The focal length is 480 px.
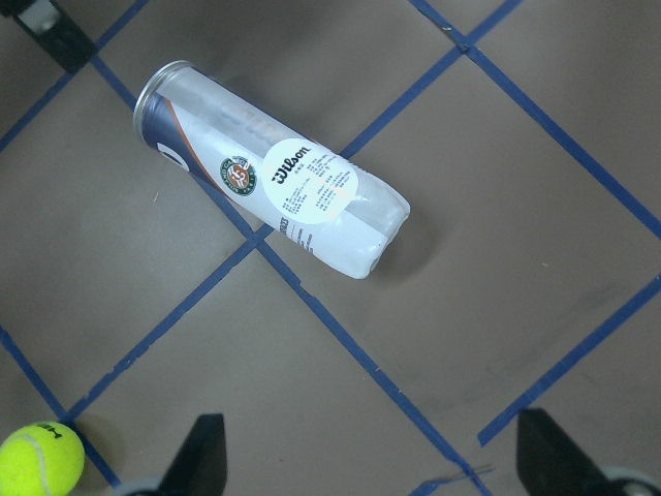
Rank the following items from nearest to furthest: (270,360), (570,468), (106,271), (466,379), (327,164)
1. (570,468)
2. (327,164)
3. (466,379)
4. (270,360)
5. (106,271)

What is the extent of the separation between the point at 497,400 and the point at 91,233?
384mm

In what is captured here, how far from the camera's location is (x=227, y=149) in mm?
358

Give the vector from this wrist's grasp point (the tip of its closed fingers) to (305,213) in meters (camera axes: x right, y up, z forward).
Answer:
(-0.031, 0.082, 0.184)

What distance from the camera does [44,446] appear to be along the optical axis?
382mm

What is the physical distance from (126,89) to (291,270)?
230mm

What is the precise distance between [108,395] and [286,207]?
0.246 m

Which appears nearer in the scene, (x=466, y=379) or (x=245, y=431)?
(x=466, y=379)

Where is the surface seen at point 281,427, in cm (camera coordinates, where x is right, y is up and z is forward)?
(-4.3, -15.1, 40.4)

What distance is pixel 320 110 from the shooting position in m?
0.413

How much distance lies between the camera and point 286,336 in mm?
408

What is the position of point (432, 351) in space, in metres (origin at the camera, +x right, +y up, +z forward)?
(0.081, -0.084, 0.389)

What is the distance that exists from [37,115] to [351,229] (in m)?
0.336

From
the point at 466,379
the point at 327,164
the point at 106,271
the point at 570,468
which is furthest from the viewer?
the point at 106,271

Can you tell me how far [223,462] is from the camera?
0.143 metres

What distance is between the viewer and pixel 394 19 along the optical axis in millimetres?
405

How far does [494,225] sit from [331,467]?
9.40 inches

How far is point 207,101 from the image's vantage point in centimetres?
36.4

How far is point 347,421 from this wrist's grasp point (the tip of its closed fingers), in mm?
251

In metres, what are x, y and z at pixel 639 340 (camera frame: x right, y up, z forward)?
(0.235, -0.071, 0.366)

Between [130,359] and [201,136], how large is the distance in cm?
21.1

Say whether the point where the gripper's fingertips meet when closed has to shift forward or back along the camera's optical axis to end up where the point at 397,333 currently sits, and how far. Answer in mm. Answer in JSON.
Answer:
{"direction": "forward", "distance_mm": 234}

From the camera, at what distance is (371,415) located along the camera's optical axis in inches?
15.50

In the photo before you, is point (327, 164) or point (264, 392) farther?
point (264, 392)

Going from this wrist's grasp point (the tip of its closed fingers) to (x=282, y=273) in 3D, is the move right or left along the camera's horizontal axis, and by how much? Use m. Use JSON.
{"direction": "left", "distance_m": 0.055}

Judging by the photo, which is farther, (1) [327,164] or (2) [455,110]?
(2) [455,110]

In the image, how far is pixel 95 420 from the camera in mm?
430
